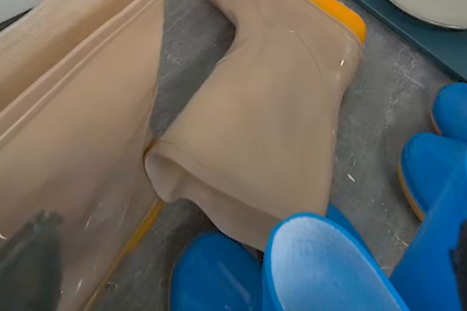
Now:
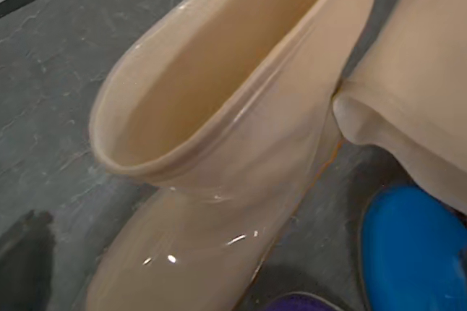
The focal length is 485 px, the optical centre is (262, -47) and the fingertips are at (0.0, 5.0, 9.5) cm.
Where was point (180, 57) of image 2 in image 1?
out of view
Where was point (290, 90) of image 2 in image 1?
[66, 122]
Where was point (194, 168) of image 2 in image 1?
out of view
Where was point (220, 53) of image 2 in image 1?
[0, 92]
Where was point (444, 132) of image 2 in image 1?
[235, 176]
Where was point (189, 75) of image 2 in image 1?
out of view
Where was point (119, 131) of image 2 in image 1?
out of view
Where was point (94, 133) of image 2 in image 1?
out of view
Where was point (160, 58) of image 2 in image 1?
out of view
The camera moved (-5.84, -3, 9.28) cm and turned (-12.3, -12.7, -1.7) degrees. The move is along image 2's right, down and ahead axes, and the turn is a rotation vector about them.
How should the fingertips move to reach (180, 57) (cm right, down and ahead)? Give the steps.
In image 1: out of view, so can't triangulate
Depth by eye ≈ 17.8 cm
Right of the camera ≈ -3.0 cm
Down from the camera ≈ 3.6 cm
Offset = (right, down, depth) - fingertips = (-3.0, 3.6, 17.8) - (0.0, 5.0, 9.5) = (-3.0, -1.4, 8.3) cm
Between the fingers? no
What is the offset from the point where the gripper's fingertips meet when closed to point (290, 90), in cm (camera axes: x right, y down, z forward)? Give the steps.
In image 1: (66, 122)
Lens distortion: small
With the camera's turn undone = (66, 122) rotated by (12.3, 12.7, 1.7) degrees = (186, 1)
Shift in x = 186 - 290 = -104 px
Pixels from centre = 186 - 262 = -76 px
Depth = (focal length * move right - pixels from centre * move ahead) / shift = (485 * (-5.84) - (-76) * 9.28) / (-104) = (-2832.4 - (-705.28)) / (-104) = -2127.12 / (-104) = 20.5 cm
Right of the camera ≈ 1.2 cm
Down from the camera ≈ 5.4 cm
Offset = (right, down, depth) - fingertips = (1.2, 5.4, 20.5) - (0.0, 5.0, 9.5) = (1.2, 0.4, 11.0) cm
Between the fingers? no
